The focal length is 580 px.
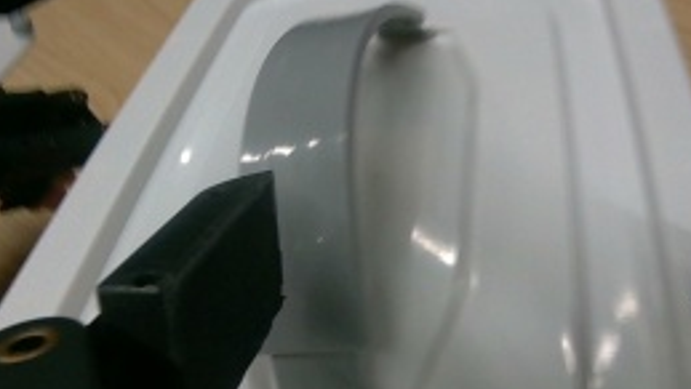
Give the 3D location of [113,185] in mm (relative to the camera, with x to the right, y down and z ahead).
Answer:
(-88, -4, 239)

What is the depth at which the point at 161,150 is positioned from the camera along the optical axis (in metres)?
0.257

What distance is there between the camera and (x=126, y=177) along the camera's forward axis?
24.1 cm

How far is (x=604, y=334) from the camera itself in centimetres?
16.3

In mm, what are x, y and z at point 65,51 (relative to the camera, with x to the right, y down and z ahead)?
(-207, -107, 464)

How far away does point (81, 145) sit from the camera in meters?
0.260

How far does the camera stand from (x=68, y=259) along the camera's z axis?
219mm

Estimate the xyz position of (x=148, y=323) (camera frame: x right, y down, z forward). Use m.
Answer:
(-0.021, 0.014, 0.068)

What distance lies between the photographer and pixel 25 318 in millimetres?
204

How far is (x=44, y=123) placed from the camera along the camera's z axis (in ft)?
0.843

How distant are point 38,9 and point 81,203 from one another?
35.2 centimetres

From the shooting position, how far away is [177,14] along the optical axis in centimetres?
46.9

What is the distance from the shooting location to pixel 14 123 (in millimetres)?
249
